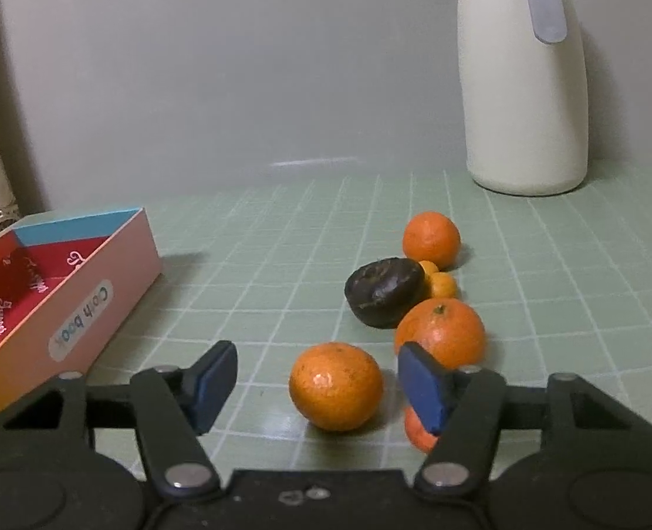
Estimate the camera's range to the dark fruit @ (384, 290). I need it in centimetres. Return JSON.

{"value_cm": 23.7}

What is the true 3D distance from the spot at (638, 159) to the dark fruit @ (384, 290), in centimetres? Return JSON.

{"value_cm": 42.5}

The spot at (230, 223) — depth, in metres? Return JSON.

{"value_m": 0.439}

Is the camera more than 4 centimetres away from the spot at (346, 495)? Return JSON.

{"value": true}

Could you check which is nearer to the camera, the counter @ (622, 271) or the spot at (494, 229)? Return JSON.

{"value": "counter @ (622, 271)"}

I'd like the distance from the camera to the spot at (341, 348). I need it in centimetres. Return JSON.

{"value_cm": 18.5}

